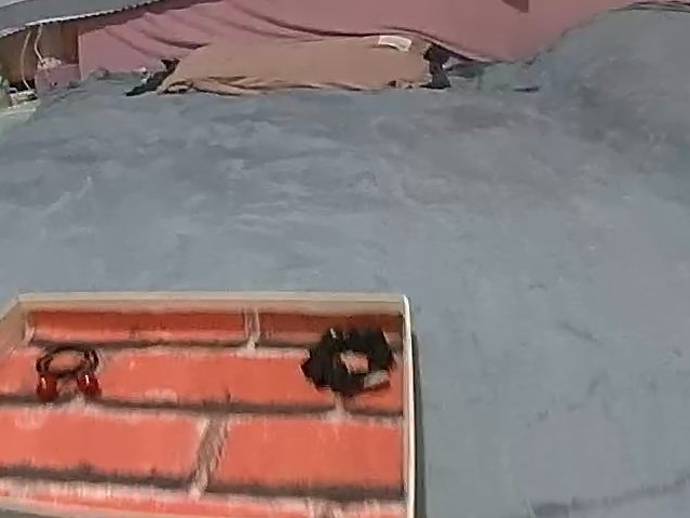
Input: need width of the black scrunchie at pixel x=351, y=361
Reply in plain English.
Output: From the image, the width of the black scrunchie at pixel x=351, y=361 is estimated at 0.064 metres.
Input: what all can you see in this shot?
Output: A brick-patterned tray holding a dark hair tie with red beads and a black scrunchie, on a grey-blue blanket with a tan pillow and pink fabric at the back.
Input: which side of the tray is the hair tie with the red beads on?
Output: the left side
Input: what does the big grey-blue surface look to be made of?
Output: soft, plush fabric
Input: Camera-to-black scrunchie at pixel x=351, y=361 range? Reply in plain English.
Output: The depth of the black scrunchie at pixel x=351, y=361 is 0.483 metres.
